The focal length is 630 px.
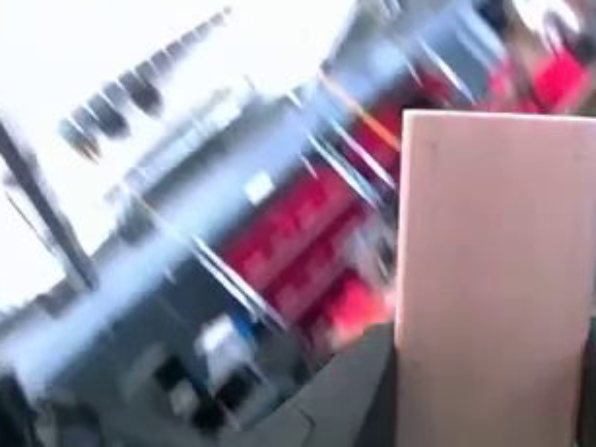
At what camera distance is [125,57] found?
365.8 centimetres

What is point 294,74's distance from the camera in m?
3.92

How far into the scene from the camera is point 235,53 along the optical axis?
154.24 inches

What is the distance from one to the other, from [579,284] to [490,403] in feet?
0.07

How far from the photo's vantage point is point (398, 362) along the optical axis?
0.302 feet

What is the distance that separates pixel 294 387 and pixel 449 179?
3.66 m

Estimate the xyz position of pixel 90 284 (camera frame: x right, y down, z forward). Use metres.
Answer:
(-1.128, 0.345, 3.745)

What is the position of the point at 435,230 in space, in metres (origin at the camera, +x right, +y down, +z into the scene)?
(0.021, 0.001, 0.091)

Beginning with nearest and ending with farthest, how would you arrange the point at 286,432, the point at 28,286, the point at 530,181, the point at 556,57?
the point at 286,432
the point at 530,181
the point at 556,57
the point at 28,286

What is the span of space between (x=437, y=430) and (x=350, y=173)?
3766 millimetres

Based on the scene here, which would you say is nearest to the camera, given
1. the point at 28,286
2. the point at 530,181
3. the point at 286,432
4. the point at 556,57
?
the point at 286,432

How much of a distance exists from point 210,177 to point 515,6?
1979mm

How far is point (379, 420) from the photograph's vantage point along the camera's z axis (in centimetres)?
7.9

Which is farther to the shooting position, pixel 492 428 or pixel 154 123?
pixel 154 123

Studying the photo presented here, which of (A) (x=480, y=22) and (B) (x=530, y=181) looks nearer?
(B) (x=530, y=181)

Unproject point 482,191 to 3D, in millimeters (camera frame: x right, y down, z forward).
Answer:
(27, -5, 89)

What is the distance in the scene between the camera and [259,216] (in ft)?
12.54

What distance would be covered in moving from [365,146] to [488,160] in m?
3.83

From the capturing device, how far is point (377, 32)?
3.94 m

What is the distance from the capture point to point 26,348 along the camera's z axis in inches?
145.95

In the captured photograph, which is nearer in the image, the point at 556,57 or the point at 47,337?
the point at 556,57

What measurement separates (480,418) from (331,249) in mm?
3679

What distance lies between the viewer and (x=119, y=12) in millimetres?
3504
